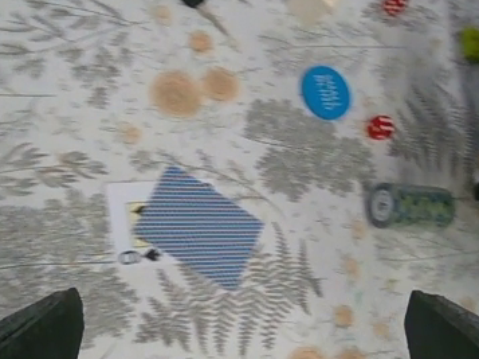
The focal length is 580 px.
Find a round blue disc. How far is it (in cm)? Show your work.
Pixel: (326, 93)
Edges: (313, 68), (339, 118)
Apparent size = sqrt((339 - 313)^2 + (118 - 68)^2) = 56 px
Actual size: about 5.0 cm
Distance = focal length * actual size / apparent size = 580 * 5.0 / 56 = 51.8 cm
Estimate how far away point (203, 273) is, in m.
0.425
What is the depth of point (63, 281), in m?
0.381
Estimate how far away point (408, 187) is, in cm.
48.6
